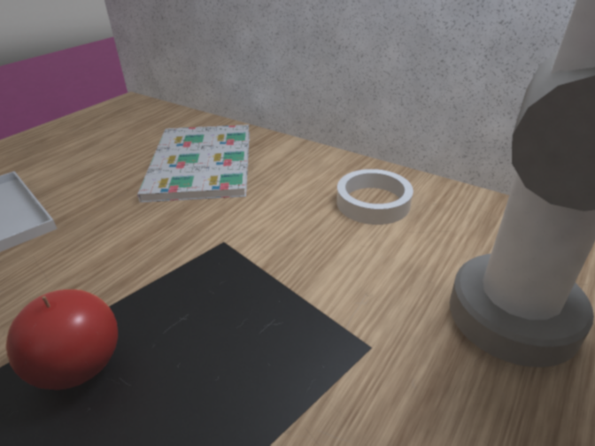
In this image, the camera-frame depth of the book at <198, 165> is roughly 0.643 m.
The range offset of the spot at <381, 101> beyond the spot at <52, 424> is 0.282 m.
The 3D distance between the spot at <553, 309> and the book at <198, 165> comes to 0.481 m.
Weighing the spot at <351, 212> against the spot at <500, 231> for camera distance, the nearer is the spot at <500, 231>.
